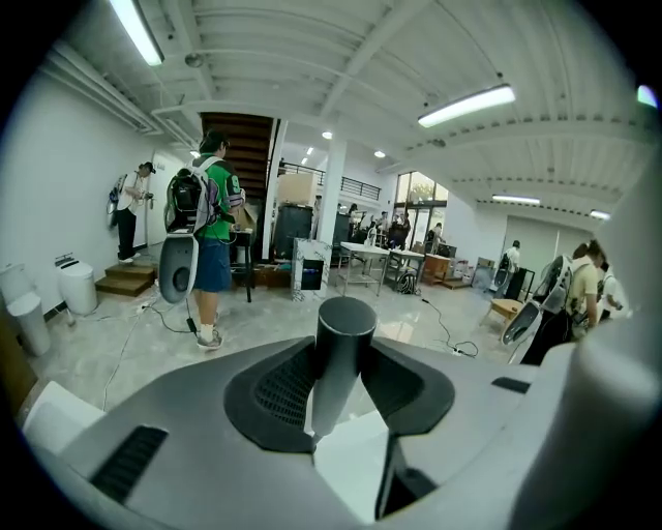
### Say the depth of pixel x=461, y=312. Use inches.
roughly 93.0in

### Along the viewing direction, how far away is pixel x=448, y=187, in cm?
roughly 344.7cm

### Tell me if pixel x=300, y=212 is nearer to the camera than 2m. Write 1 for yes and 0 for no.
0

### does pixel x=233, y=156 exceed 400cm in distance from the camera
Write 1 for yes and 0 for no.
0

